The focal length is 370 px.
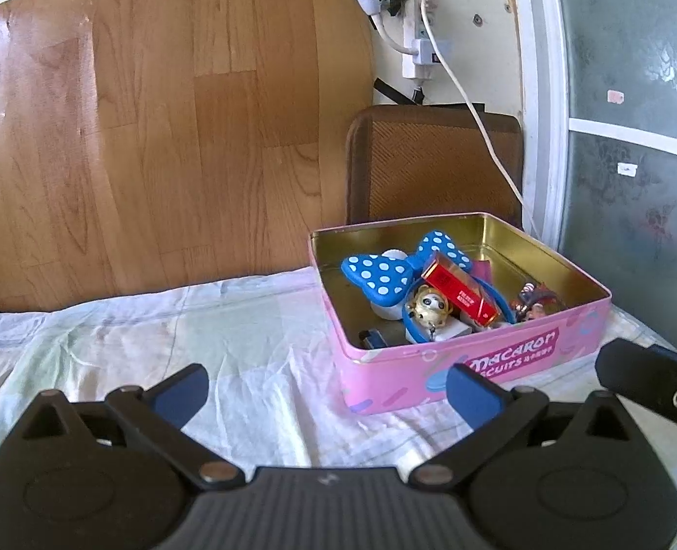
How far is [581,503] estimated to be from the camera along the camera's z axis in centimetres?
4.4

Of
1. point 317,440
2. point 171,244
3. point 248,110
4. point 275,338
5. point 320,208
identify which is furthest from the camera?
point 320,208

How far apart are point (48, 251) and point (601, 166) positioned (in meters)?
0.933

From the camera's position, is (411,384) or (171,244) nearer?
(411,384)

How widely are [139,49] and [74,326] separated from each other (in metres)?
0.415

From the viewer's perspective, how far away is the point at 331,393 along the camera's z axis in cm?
32.5

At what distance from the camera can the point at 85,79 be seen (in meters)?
0.379

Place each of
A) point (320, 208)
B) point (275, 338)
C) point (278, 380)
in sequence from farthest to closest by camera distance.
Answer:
point (320, 208) → point (275, 338) → point (278, 380)

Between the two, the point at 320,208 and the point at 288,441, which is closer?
the point at 288,441

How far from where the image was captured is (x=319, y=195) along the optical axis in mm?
572

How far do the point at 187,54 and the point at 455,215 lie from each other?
0.482m

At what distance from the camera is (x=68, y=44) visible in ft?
1.133

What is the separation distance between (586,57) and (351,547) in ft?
2.343

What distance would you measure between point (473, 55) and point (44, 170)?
2.462ft

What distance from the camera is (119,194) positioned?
0.465 metres

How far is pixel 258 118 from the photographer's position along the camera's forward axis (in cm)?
48.6

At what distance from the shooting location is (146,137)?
0.444 meters

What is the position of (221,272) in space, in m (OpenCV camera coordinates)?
(-0.191, -0.005, 0.576)

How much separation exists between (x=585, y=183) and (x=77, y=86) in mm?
843

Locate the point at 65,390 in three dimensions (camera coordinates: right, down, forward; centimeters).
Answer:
(-31.3, 13.1, 31.8)

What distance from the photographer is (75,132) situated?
1.330 feet

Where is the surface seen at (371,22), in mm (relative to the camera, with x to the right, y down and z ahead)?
(56, -405, 484)

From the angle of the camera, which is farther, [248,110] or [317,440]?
[248,110]
